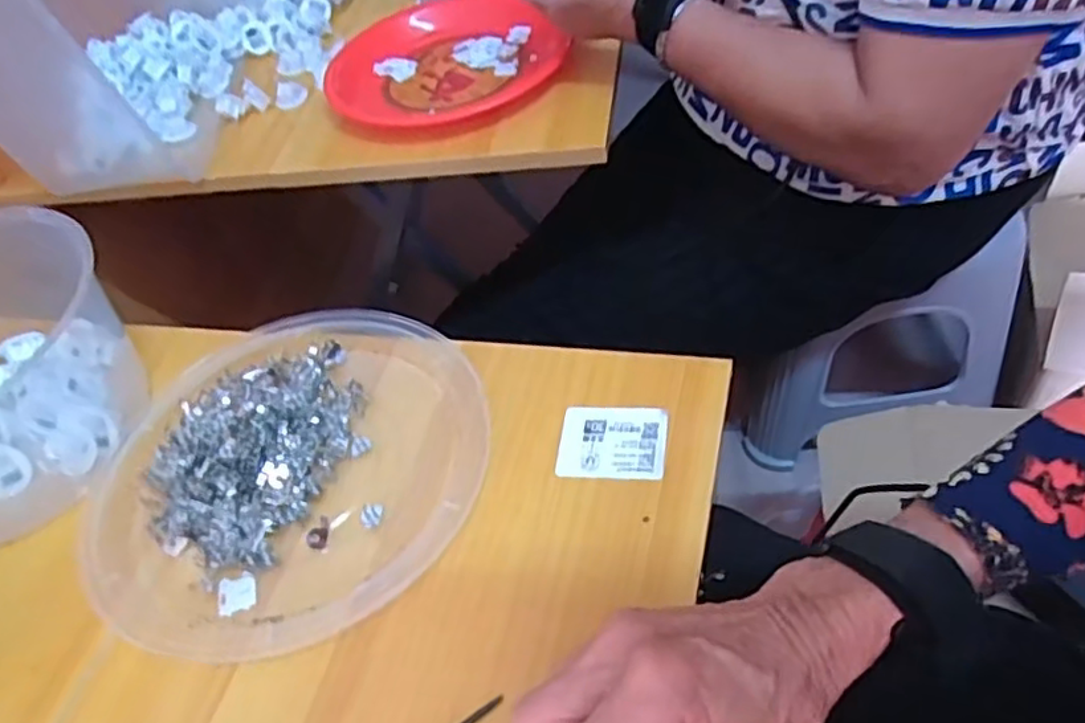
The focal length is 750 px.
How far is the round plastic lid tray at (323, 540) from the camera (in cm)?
44.4
